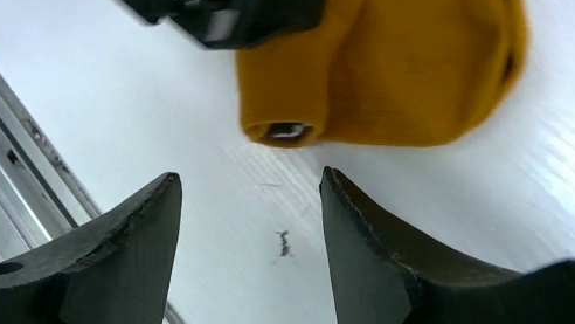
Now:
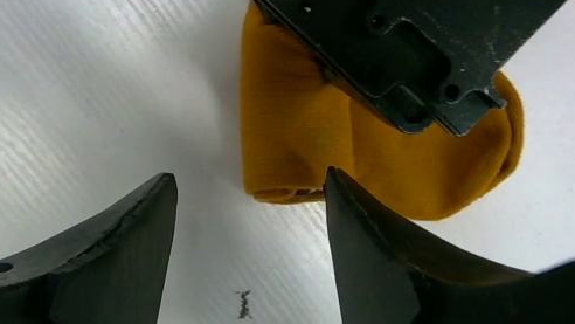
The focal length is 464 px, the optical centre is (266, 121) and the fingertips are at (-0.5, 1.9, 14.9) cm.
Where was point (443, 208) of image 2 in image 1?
[453, 129]
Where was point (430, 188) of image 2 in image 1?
[441, 110]
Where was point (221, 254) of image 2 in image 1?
[261, 197]
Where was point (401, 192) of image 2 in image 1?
[407, 121]
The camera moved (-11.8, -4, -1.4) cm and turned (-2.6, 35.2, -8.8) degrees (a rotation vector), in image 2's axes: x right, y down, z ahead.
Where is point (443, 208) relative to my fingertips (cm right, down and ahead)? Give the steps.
In image 1: (453, 129)
Lens distortion: small
With the camera's turn undone = (453, 129) rotated by (2.6, -35.2, 8.8) degrees = (156, 113)
Parallax in x = 156 − 443 = -287 px
Pixels from centre = 156 − 266 = -110 px
Depth = (focal length × move right − pixels from centre × move ahead) / parallax = (464 × (-11.8) − (-110) × (-1.4)) / (-287) = (-5475.2 − 154) / (-287) = -5629.2 / (-287) = 19.6 cm
Right of the camera = (x − centre x) × depth / focal length = (443 − 266) × 19.6 / 464 = 7.5 cm
Down from the camera = (y − centre y) × depth / focal length = (208 − 121) × 19.6 / 464 = 3.7 cm
Offset = (right, down, depth) − fingertips = (7.5, 3.7, 19.6) − (-0.5, 1.9, 14.9) = (8.0, 1.8, 4.7) cm
Between the fingers? no
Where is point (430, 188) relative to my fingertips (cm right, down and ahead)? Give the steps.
In image 1: (441, 110)
Lens distortion: small
With the camera's turn undone = (441, 110) rotated by (2.6, -35.2, 8.8) degrees = (148, 93)
Parallax in x = 148 − 430 = -282 px
Pixels from centre = 148 − 266 = -118 px
Depth = (focal length × move right − pixels from centre × move ahead) / parallax = (464 × (-11.8) − (-118) × (-1.4)) / (-282) = (-5475.2 − 165.2) / (-282) = -5640.4 / (-282) = 20.0 cm
Right of the camera = (x − centre x) × depth / focal length = (430 − 266) × 20.0 / 464 = 7.1 cm
Down from the camera = (y − centre y) × depth / focal length = (188 − 121) × 20.0 / 464 = 2.9 cm
Offset = (right, down, depth) − fingertips = (7.1, 2.9, 20.0) − (-0.5, 1.9, 14.9) = (7.6, 1.0, 5.1) cm
Between the fingers? no
